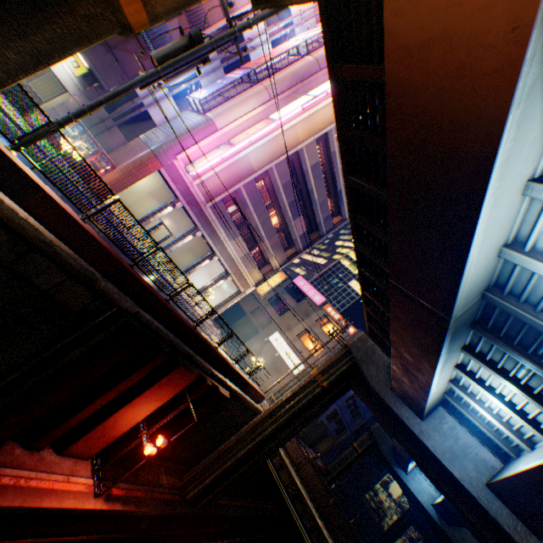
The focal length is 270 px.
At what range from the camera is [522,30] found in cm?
306

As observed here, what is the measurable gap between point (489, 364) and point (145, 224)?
67.3ft

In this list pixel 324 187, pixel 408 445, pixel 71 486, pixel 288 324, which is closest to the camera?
pixel 71 486

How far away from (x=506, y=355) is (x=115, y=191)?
69.0ft

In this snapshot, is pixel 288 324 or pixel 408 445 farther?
pixel 288 324

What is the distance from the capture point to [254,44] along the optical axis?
70.2ft

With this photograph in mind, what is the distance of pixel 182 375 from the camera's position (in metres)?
12.5

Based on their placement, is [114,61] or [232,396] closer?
[114,61]

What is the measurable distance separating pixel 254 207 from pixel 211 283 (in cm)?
831

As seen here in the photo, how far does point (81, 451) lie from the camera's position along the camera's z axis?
1177 cm

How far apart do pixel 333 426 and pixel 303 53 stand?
134 ft

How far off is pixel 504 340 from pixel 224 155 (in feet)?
56.2

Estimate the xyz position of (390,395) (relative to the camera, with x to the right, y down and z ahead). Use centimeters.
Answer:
(702, 732, 1599)

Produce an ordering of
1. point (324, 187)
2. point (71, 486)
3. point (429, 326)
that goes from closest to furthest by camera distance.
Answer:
point (429, 326)
point (71, 486)
point (324, 187)

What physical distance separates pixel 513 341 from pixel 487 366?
1.84 m

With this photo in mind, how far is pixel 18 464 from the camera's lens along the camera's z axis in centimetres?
959

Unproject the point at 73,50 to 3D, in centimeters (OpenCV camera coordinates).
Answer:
(-339, -378, 465)

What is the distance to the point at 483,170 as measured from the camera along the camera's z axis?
4.33 meters

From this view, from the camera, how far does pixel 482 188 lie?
4512 millimetres

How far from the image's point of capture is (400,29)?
410cm

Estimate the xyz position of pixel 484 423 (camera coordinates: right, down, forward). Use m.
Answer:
(9.76, 6.99, 12.47)

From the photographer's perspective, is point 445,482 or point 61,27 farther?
point 445,482

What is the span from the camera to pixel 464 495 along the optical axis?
13.5 meters
